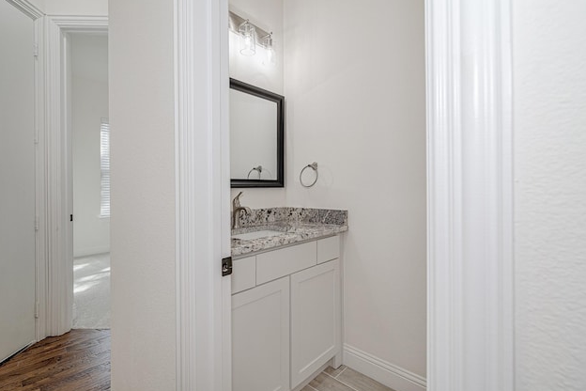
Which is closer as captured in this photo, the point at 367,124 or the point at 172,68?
the point at 172,68

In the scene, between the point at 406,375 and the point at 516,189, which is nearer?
the point at 516,189

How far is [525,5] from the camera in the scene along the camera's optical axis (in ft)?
1.17

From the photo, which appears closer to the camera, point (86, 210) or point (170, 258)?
point (170, 258)

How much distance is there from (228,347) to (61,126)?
224cm

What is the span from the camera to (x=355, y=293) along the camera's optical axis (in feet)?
6.29

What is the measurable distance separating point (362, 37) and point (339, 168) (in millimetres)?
858

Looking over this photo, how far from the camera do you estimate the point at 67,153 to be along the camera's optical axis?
2299 millimetres

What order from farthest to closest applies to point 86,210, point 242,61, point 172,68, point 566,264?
point 86,210
point 242,61
point 172,68
point 566,264

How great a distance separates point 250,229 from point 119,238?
82 cm

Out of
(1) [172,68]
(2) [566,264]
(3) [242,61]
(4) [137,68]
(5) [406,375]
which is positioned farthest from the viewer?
(3) [242,61]

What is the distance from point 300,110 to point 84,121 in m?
4.20

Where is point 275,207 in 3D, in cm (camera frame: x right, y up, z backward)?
(-13, -9, -224)

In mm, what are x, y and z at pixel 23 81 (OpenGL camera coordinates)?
(-1896, 801, -2042)

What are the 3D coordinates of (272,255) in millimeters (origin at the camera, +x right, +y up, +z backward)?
(-102, -302, -1457)

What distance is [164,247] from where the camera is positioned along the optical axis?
1.06 metres

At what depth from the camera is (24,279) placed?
2.06 meters

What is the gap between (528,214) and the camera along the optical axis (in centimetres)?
36

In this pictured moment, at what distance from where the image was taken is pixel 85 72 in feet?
14.3

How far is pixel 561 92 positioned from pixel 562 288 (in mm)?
228

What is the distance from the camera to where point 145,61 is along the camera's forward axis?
1164 millimetres

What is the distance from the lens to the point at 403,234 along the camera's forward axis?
5.59 ft

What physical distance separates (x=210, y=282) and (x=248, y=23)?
1811 mm
